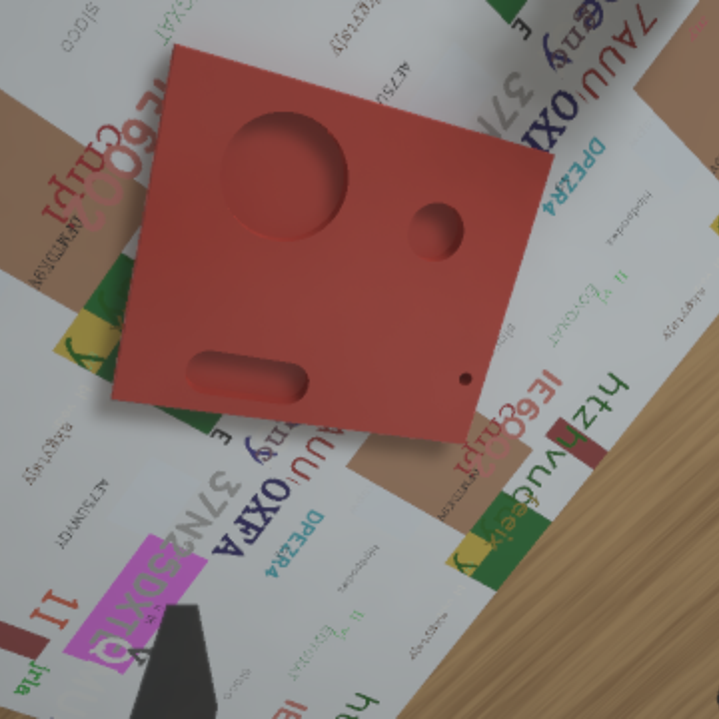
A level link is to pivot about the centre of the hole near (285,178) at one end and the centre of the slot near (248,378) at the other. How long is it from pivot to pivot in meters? 0.07
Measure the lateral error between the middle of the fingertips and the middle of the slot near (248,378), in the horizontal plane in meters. 0.02
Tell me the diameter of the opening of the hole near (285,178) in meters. 0.04
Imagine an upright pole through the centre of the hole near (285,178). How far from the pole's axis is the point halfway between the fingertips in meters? 0.05
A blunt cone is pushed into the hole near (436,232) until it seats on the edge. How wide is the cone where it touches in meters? 0.02
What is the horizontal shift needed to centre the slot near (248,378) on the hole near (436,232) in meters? 0.08
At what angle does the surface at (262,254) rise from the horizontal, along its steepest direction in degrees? 0
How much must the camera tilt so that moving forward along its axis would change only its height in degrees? 25
